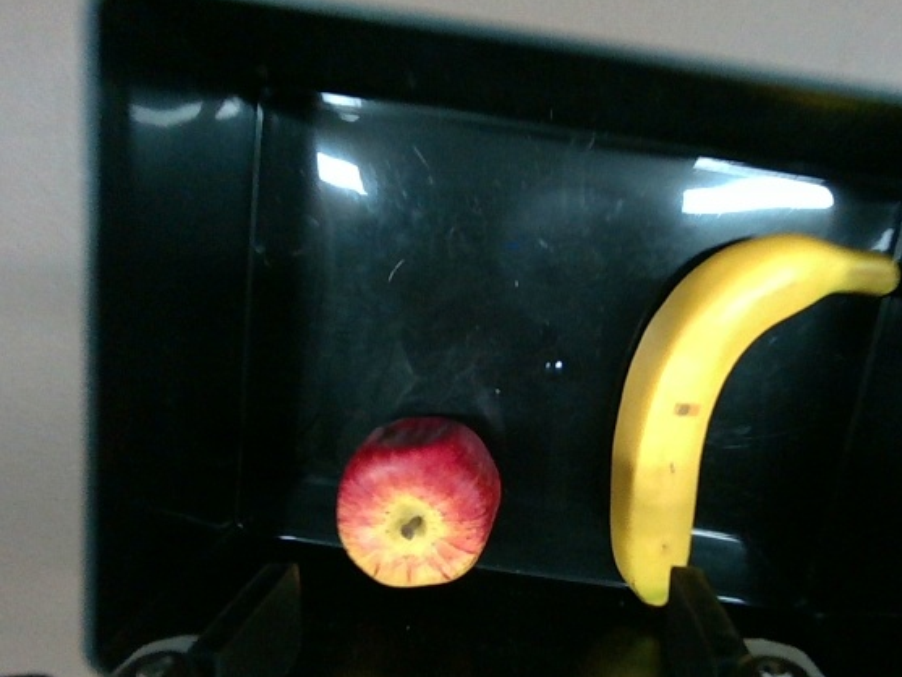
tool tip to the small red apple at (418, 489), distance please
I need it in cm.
9.0

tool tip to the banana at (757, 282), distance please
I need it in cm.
16.7

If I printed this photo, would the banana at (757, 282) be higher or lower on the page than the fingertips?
higher

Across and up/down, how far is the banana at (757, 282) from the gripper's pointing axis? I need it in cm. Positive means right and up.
(10.5, 8.7)

